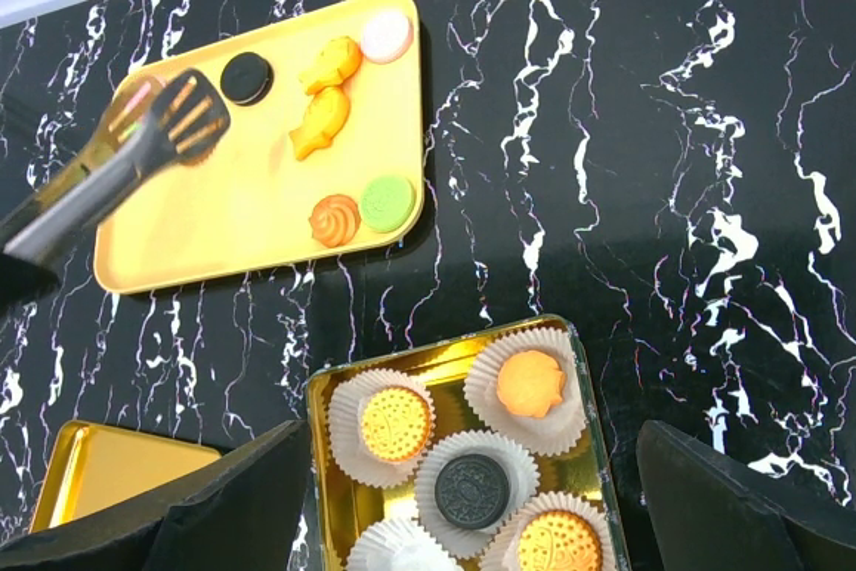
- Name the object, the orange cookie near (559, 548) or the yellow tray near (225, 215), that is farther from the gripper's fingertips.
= yellow tray
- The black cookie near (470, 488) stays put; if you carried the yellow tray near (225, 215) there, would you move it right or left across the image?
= right
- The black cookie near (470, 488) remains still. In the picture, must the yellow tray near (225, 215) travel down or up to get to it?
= down
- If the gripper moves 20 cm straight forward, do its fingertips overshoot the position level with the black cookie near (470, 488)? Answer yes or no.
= Yes.
